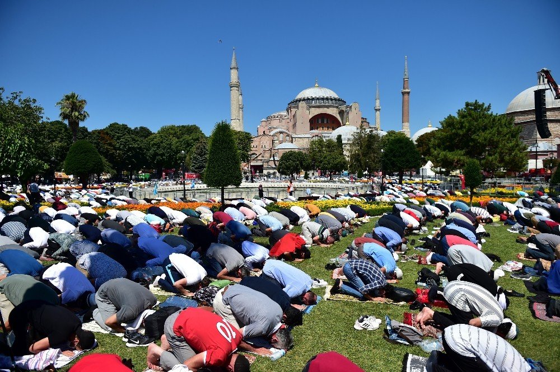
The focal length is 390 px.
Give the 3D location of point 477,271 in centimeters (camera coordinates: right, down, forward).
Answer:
(266, 115, 526)

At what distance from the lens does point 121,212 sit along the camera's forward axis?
11516 millimetres

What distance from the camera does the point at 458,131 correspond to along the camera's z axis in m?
29.2

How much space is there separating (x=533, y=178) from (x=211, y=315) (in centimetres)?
3475

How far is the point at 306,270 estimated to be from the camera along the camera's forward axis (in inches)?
300

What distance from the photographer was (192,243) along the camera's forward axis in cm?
817

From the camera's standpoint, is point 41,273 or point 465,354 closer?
point 465,354

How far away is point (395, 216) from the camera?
33.6ft

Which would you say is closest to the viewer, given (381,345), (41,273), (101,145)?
(381,345)

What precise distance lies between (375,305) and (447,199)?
46.2ft

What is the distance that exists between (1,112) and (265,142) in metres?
51.6

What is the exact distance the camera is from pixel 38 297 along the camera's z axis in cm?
469

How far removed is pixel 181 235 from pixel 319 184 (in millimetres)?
22614

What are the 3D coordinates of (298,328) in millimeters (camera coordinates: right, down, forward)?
(235, 1834, 5055)

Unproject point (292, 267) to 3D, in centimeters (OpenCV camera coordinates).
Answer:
(20, 127, 607)

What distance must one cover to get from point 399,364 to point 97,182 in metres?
40.2

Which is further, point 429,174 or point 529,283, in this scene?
point 429,174

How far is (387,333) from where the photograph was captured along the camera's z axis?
15.8 feet

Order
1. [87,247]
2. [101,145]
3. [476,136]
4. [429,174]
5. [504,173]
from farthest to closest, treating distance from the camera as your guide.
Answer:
[429,174]
[101,145]
[504,173]
[476,136]
[87,247]

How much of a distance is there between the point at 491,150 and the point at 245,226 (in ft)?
82.7

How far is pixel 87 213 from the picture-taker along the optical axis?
36.7ft

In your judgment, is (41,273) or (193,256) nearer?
(41,273)

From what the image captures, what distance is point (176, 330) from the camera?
3875mm
